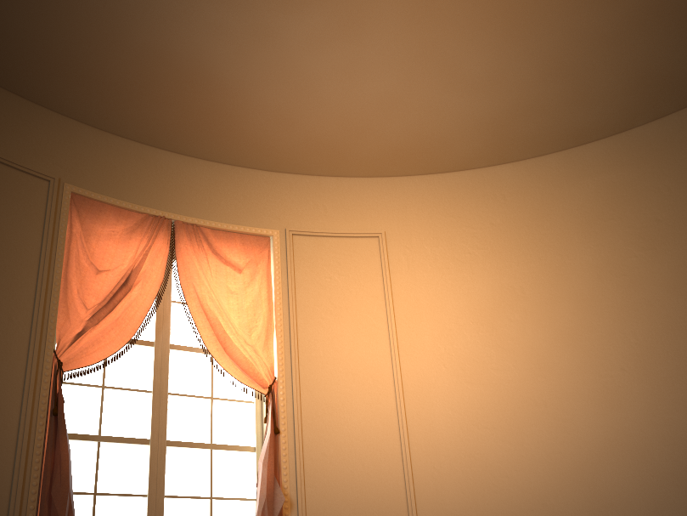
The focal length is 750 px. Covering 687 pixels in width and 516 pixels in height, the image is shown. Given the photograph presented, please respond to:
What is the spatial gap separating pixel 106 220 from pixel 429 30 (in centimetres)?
224

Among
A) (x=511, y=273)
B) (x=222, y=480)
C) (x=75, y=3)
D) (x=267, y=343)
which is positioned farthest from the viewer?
(x=511, y=273)

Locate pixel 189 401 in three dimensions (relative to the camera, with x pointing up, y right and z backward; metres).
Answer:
(-0.88, -0.94, -4.60)

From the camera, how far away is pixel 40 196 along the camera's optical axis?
4.49 meters

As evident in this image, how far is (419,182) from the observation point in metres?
5.59

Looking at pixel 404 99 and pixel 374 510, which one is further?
pixel 404 99

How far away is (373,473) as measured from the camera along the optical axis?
14.6ft

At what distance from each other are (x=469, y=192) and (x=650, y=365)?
70.3 inches

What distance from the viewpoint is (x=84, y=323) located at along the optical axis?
426cm

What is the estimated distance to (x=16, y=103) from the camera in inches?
183

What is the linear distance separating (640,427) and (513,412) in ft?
2.50

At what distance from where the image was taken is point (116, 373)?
447 centimetres

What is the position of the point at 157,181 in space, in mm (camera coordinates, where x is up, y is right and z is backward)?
(495, -1214, -5043)

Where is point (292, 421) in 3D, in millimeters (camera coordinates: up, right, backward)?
(-990, -310, -4539)

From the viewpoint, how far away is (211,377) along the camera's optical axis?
15.6ft

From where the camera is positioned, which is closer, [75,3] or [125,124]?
[75,3]

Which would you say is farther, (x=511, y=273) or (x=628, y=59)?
(x=511, y=273)

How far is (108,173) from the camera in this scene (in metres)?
4.86

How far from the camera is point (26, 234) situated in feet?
14.2

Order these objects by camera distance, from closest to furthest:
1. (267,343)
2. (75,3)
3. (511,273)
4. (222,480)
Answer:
(75,3), (222,480), (267,343), (511,273)

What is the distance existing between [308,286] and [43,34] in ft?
6.97

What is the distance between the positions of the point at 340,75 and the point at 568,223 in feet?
6.11

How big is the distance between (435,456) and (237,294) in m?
1.62
